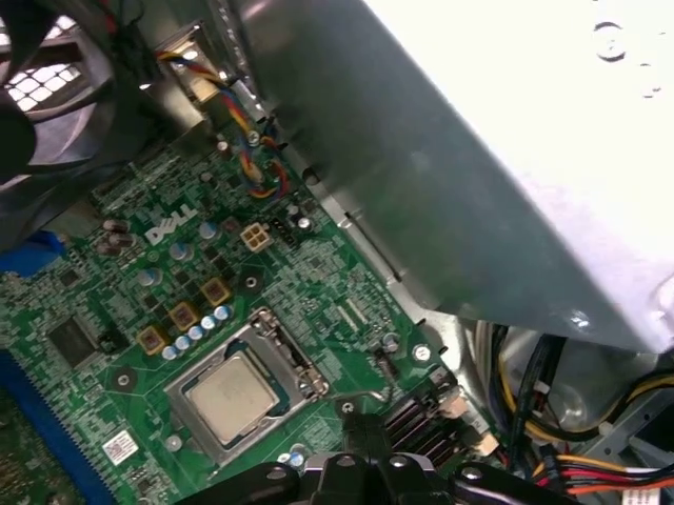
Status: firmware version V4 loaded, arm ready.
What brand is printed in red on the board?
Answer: The printed brand lettering is white, not red.
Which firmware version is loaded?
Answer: V4
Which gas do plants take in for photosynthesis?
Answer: Carbon dioxide
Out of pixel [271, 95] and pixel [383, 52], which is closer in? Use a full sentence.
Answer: The nearer to the camera, of pixel [271, 95] and pixel [383, 52], is pixel [383, 52].
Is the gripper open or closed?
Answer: The gripper appears to be closed.
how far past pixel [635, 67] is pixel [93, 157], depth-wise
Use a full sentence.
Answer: The depth of pixel [93, 157] exceeds that of pixel [635, 67] by 3.2 inches.
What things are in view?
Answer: A green circuit board with a processor, a fan, a metal casing, colored cables and a black gripper are in view.
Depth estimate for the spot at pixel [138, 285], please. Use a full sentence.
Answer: Along the camera's viewing axis, the spot at pixel [138, 285] is 7.8 inches out.
